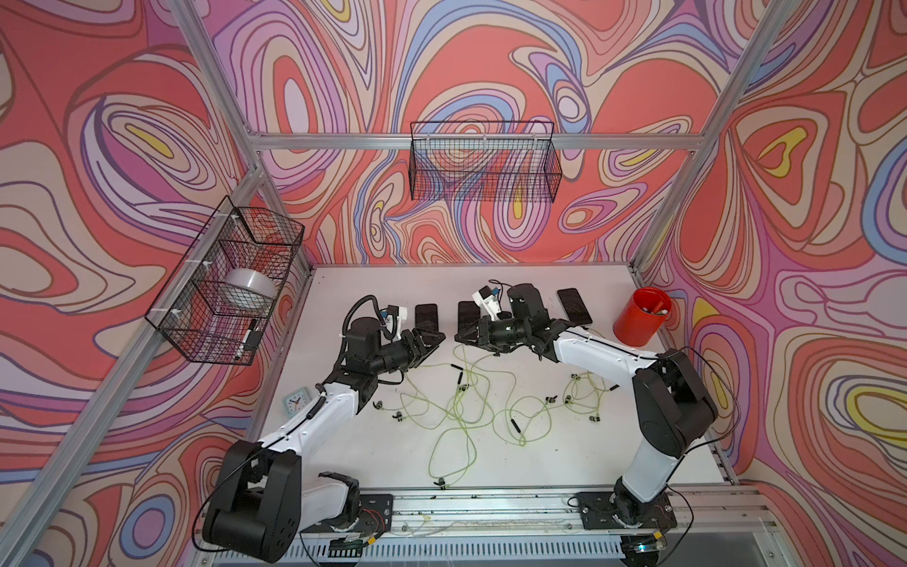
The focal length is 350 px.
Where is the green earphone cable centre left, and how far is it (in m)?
(449, 483), 0.796 m
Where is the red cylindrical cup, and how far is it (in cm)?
(647, 309), 101.3 cm
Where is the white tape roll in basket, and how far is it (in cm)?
(254, 280), 75.3 cm
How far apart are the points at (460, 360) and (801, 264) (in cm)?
76.1
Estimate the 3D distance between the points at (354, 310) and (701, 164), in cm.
98.9
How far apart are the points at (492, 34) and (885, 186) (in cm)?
75.0
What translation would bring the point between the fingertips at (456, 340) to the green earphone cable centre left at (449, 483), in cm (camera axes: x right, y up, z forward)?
-1.7, -32.3, -3.7
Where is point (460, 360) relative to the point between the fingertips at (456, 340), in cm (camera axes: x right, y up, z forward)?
1.1, -7.3, 14.3
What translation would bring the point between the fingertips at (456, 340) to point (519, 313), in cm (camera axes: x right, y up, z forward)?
13.2, 7.0, -10.6
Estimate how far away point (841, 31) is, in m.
0.599
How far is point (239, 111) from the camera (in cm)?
84.8
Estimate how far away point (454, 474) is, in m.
0.809
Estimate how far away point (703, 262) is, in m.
0.931
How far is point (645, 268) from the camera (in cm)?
123.3
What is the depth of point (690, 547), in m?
0.694
